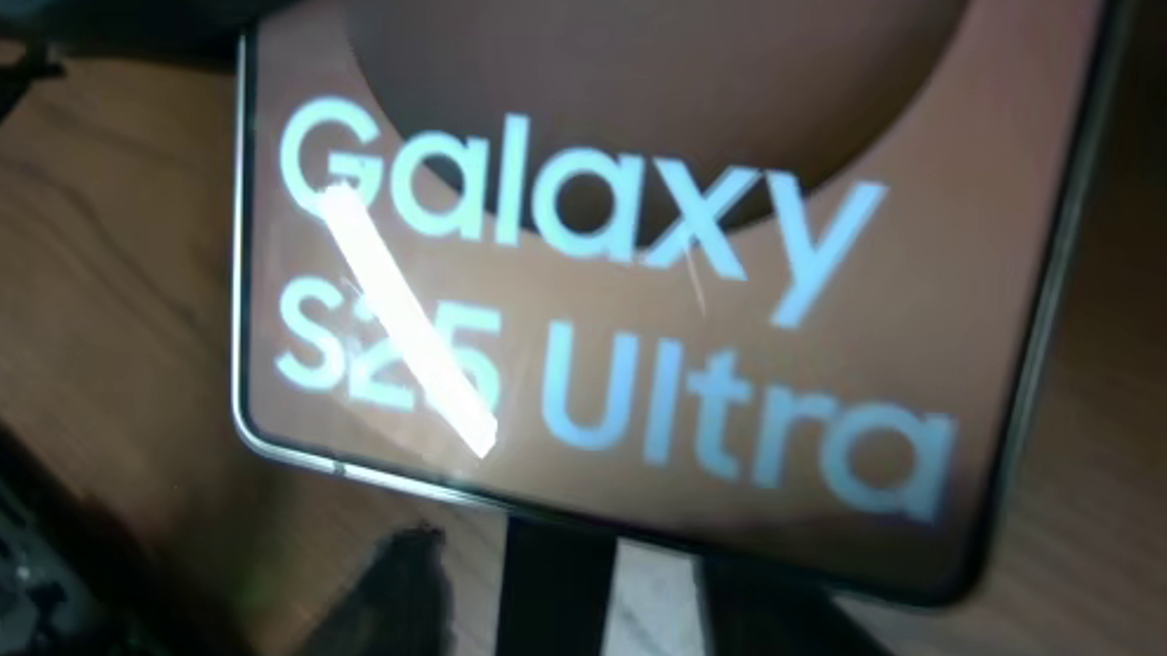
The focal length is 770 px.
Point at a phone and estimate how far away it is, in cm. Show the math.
Position in the image: (673, 135)
Edge pixels: (242, 70), (1065, 255)
Span in pixels = sqrt((1065 - 242)^2 + (255 - 70)^2) = 844 px
Physical span: about 7.7 cm
Depth = focal length * physical span / span in pixels = 770 * 7.7 / 844 = 7.0 cm
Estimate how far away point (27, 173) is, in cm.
48.0
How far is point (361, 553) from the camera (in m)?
0.337
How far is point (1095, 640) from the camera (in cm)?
22.0
